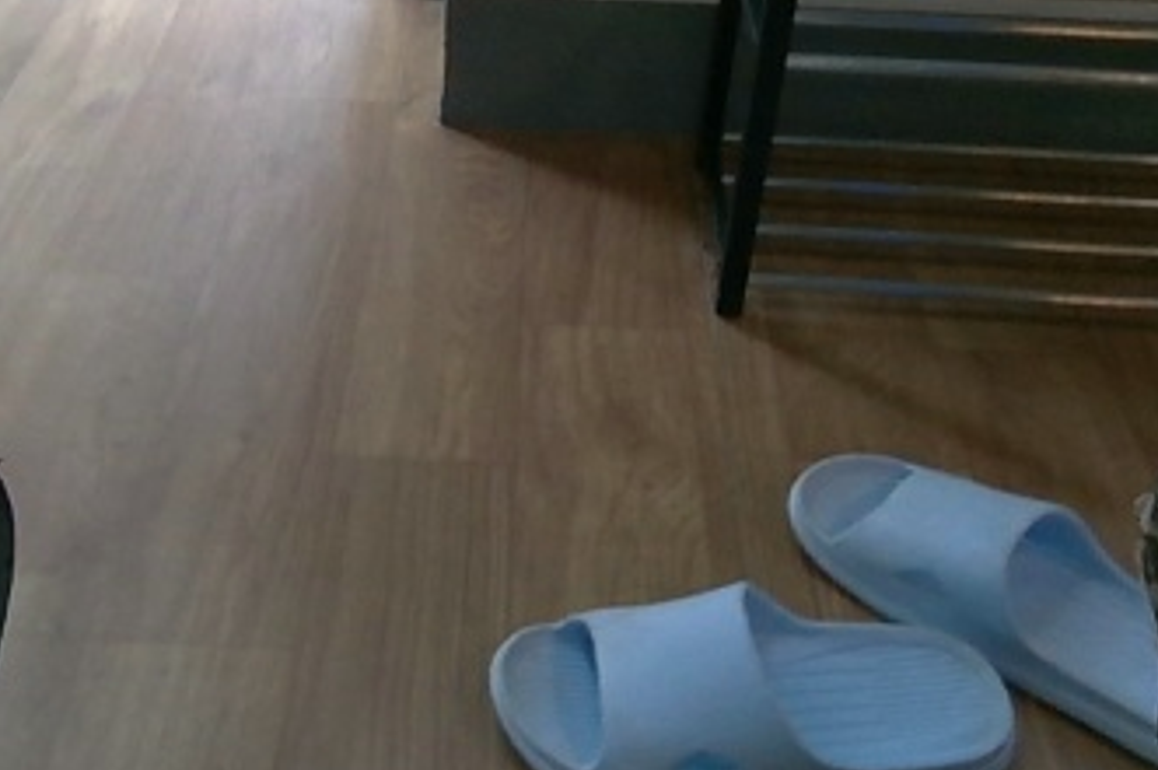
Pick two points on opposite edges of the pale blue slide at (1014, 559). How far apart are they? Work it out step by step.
True size ≈ 8.1 cm
Edge pixels: (969, 643), (1046, 502)
Size in the image = √((1046 - 969)² + (643 - 502)²) = 161 px
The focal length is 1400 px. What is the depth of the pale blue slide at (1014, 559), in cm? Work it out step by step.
Depth = focal length · true size / size in the image = 1400 · 8.1 / 161 = 70.4 cm
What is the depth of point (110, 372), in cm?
86.5
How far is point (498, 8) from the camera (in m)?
1.073
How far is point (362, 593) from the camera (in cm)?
72.2
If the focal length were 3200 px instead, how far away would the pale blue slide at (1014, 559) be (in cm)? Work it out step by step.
Depth = focal length · true size / size in the image = 3200 · 8.1 / 161 = 161.0 cm
